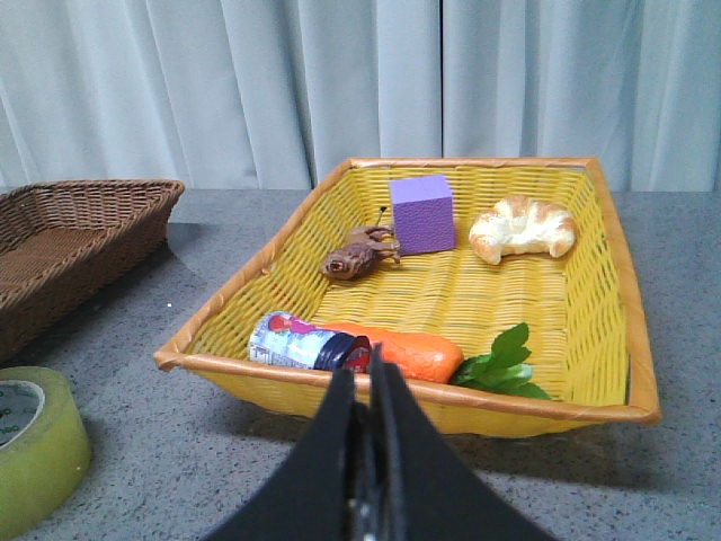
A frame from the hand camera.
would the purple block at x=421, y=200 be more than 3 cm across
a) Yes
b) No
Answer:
a
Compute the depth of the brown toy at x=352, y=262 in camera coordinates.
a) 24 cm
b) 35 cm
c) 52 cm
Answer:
c
